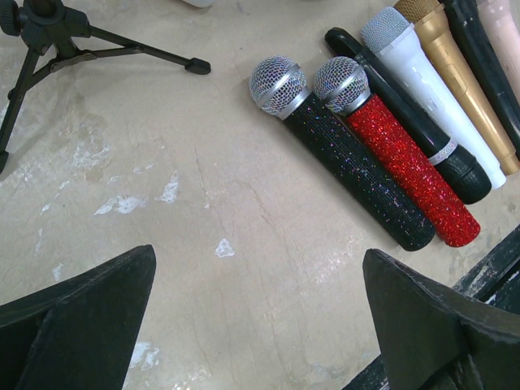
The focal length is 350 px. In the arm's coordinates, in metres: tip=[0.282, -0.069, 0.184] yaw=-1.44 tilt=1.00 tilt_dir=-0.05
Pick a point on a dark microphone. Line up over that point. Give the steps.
Dark microphone: pixel (284, 97)
Going straight down, the gripper lands at: (213, 249)
Offset right in the image ≈ 0.051 m
Offset up in the image ≈ 0.129 m
Image right, in the arm's axes = (cos(yaw), sin(yaw)) = (cos(-1.44), sin(-1.44)) = (0.130, -0.991)
Image up, in the arm's axes = (-sin(yaw), cos(yaw)) = (0.991, 0.130)
Move = offset right · image right + offset up · image up = 0.051 · (0.130, -0.991) + 0.129 · (0.991, 0.130) = (0.134, -0.034) m
Goal = tip + move = (0.282, -0.069) + (0.134, -0.034) = (0.416, -0.103) m
Distance to move = √(0.134² + (-0.034)²) = 0.138 m
Lined up before moving (within 0.02 m)? 0.138 ≥ 0.02, so no
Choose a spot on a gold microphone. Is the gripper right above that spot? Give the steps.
Gold microphone: pixel (461, 79)
Going straight down, the gripper lands at: (213, 249)
Offset right in the image ≈ 0.260 m
Offset up in the image ≈ 0.186 m
Image right, in the arm's axes = (cos(yaw), sin(yaw)) = (cos(-1.44), sin(-1.44)) = (0.130, -0.991)
Image up, in the arm's axes = (-sin(yaw), cos(yaw)) = (0.991, 0.130)
Move = offset right · image right + offset up · image up = 0.260 · (0.130, -0.991) + 0.186 · (0.991, 0.130) = (0.218, -0.233) m
Goal = tip + move = (0.282, -0.069) + (0.218, -0.233) = (0.500, -0.302) m
Distance to move = √(0.218² + (-0.233)²) = 0.319 m
Lined up (within 0.02 m)? 0.319 ≥ 0.02, so no
